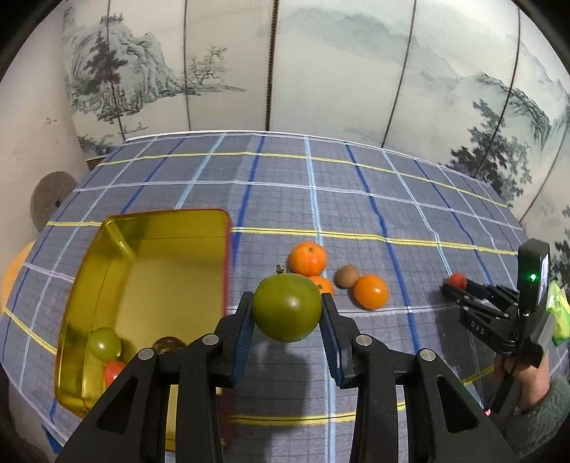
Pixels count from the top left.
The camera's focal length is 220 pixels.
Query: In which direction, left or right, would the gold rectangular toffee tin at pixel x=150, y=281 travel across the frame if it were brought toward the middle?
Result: right
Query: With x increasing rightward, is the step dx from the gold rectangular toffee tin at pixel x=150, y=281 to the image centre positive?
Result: yes
